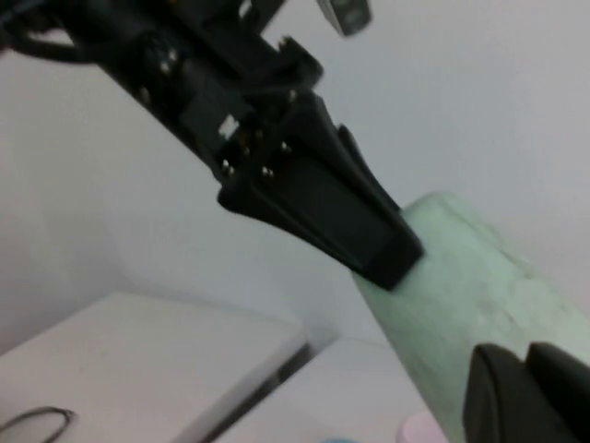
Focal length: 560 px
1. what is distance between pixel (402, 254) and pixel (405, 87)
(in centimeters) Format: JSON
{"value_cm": 48.5}
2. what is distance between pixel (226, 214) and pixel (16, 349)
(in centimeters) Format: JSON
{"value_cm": 53.6}
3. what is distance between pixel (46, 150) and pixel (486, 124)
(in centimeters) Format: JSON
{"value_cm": 86.5}
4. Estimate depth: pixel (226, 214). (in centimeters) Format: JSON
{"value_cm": 90.3}
